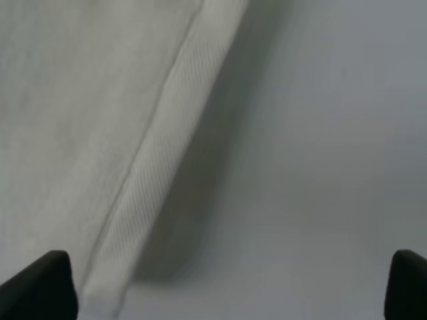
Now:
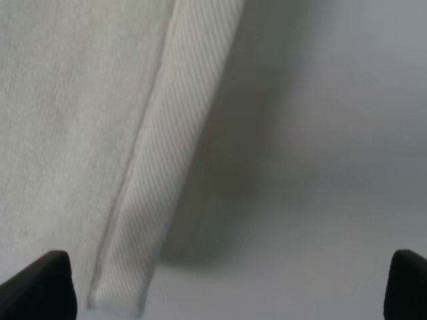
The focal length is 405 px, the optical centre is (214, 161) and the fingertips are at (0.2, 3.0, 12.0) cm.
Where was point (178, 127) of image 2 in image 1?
[166, 153]
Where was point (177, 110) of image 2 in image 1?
[166, 141]
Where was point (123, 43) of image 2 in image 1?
[130, 94]
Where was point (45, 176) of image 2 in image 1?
[53, 188]
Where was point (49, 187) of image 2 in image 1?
[56, 197]
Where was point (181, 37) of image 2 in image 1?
[172, 93]
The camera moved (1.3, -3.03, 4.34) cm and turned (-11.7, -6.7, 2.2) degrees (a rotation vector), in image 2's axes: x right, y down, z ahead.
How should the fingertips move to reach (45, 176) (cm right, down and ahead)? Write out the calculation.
In image 1: (53, 188)
Lens distortion: small
With the camera's turn undone = (53, 188) rotated by (11.7, 6.7, -2.2) degrees = (105, 110)
Parallax in y = 110 - 176 = -66 px
Pixels from centre = 110 - 161 = -51 px
Depth = (focal length * move down - pixels from centre * move ahead) / parallax = (405 * (-3.03) - (-51) * 4.34) / (-66) = (-1227.15 - (-221.34)) / (-66) = -1005.81 / (-66) = 15.2 cm
Right of the camera = (x - centre x) * depth / focal length = (45 - 214) * 15.2 / 405 = -6.3 cm
Down from the camera = (y - centre y) * depth / focal length = (176 - 161) * 15.2 / 405 = 0.6 cm
Offset = (right, down, depth) - fingertips = (-6.3, 0.6, 15.2) - (0.2, 3.0, 12.0) = (-6.5, -2.4, 3.2) cm
Would closing now pinch that exact spot? no
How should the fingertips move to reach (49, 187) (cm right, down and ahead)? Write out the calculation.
In image 1: (56, 197)
Lens distortion: small
With the camera's turn undone = (56, 197) rotated by (11.7, 6.7, -2.2) degrees = (108, 119)
Parallax in y = 119 - 187 = -68 px
Pixels from centre = 119 - 161 = -42 px
Depth = (focal length * move down - pixels from centre * move ahead) / parallax = (405 * (-3.03) - (-42) * 4.34) / (-68) = (-1227.15 - (-182.28)) / (-68) = -1044.87 / (-68) = 15.4 cm
Right of the camera = (x - centre x) * depth / focal length = (49 - 214) * 15.4 / 405 = -6.3 cm
Down from the camera = (y - centre y) * depth / focal length = (187 - 161) * 15.4 / 405 = 1.0 cm
Offset = (right, down, depth) - fingertips = (-6.3, 1.0, 15.4) - (0.2, 3.0, 12.0) = (-6.5, -2.0, 3.4) cm
Would closing now pinch that exact spot? no
